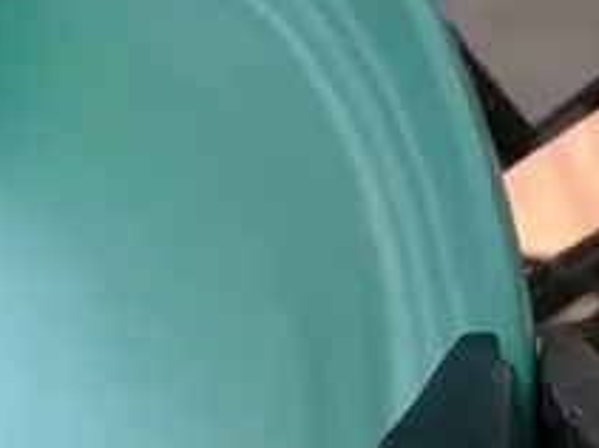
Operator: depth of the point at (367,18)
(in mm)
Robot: 122 mm.
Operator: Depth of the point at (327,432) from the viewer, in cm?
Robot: 13.8 cm.
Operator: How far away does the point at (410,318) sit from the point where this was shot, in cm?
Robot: 12.7 cm.
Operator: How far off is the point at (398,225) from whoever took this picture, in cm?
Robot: 12.8 cm.
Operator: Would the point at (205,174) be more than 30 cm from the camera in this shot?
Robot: No.
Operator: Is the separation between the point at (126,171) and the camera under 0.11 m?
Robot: No.
